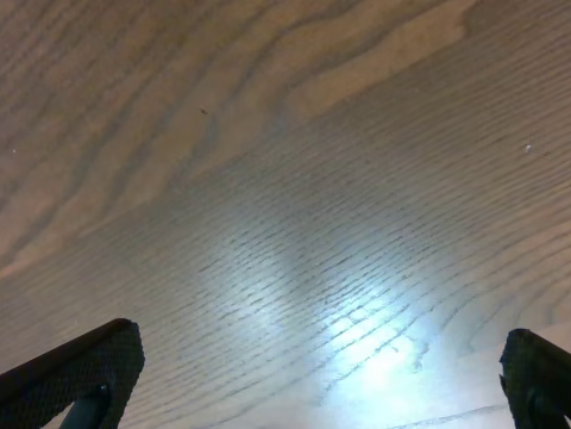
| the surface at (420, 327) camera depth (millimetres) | 237 |
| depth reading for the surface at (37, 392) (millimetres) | 68 |
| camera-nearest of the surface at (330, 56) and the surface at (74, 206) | surface at (330, 56) |
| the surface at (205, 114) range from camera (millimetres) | 213 |
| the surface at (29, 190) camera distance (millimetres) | 244 |
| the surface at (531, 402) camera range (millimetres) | 80 |
